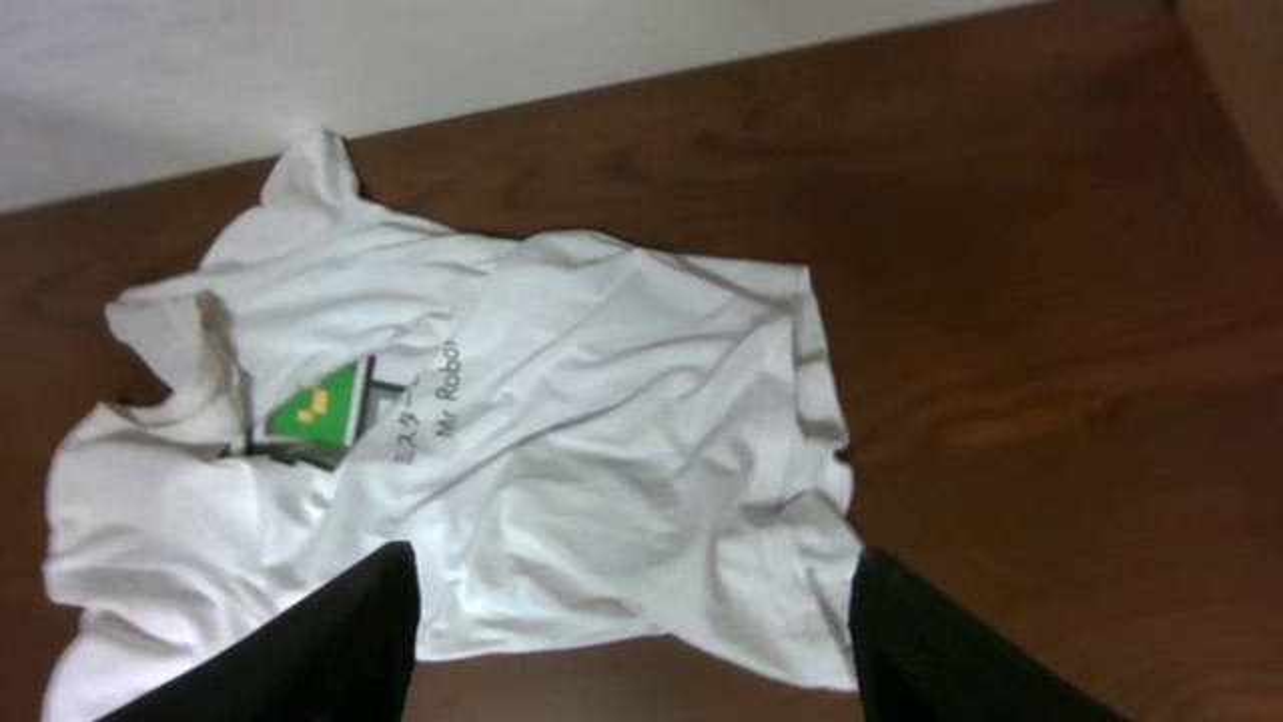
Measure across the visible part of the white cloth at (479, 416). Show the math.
Actual size ≈ 59.4 cm
Edges: (71, 434), (836, 402)
Size in pixels = √((836 - 71)² + (434 - 402)²) = 766 px
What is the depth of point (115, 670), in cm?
44.6
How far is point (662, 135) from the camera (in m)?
0.54
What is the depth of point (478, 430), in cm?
47.9
